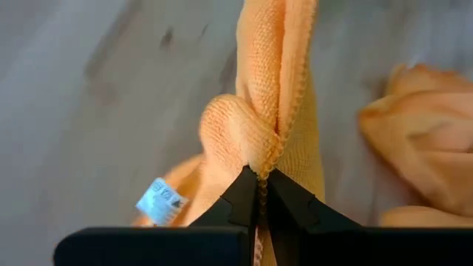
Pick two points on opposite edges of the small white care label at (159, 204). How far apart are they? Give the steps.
True size ≈ 2.1 cm
Edge pixels: (149, 217), (172, 189)
Apparent size = √((172 - 149)² + (217 - 189)²) = 36 px
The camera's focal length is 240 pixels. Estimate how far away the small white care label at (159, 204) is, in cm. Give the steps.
Depth = focal length × true size / apparent size = 240 × 2.1 / 36 = 14.0 cm
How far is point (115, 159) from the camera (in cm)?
19.8
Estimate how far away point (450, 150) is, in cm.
24.7
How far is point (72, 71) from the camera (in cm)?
20.2
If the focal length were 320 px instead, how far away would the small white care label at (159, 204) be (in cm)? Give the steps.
Depth = focal length × true size / apparent size = 320 × 2.1 / 36 = 18.7 cm
